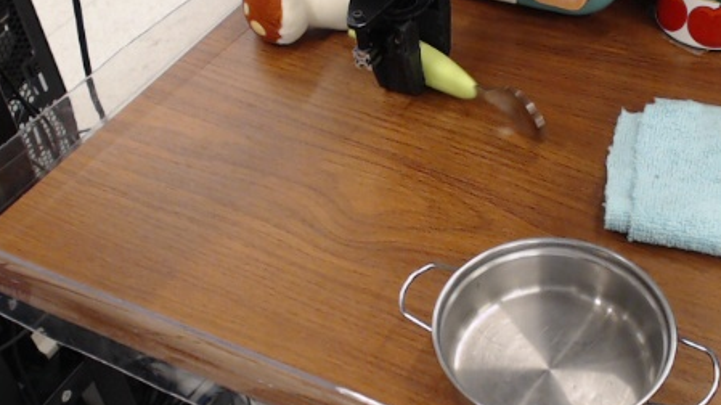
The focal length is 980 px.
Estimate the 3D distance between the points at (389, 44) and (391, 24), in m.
0.01
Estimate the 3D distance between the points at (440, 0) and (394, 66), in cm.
4.6
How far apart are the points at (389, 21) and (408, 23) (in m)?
0.01
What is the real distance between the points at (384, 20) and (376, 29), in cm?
0.8
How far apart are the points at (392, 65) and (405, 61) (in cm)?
1.8
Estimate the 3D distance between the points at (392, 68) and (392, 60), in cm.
0.6
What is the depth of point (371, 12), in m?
0.49
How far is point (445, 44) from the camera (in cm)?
56.9
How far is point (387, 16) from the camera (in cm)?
51.1
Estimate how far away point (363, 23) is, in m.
0.49
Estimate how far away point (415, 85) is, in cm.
54.4
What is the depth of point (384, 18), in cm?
51.0
